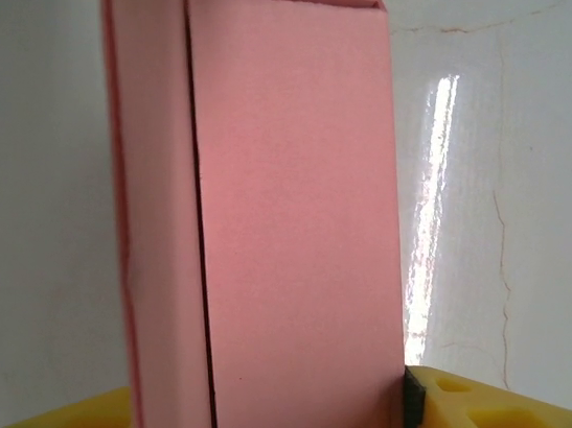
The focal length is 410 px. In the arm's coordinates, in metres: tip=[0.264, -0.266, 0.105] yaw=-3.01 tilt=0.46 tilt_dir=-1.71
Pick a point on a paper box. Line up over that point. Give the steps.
Paper box: at (252, 111)
Going straight down, the gripper lands at: (303, 388)
Gap right in the picture: about -0.011 m
Gap up in the picture: about 0.056 m
Picture right, in the arm's axes = (cos(yaw), sin(yaw)) = (cos(-3.01), sin(-3.01)) = (-0.991, -0.131)
Picture up, in the arm's axes = (-sin(yaw), cos(yaw)) = (0.131, -0.991)
Move = gap right * picture right + gap up * picture up = -0.011 * (-0.991, -0.131) + 0.056 * (0.131, -0.991) = (0.018, -0.054) m
New position = tip + move = (0.264, -0.266) + (0.018, -0.054) = (0.282, -0.320) m
Distance to move = sqrt(0.018^2 + (-0.054)^2) = 0.057 m
Lined up before the move (within 0.02 m)? 0.057 >= 0.02, so no
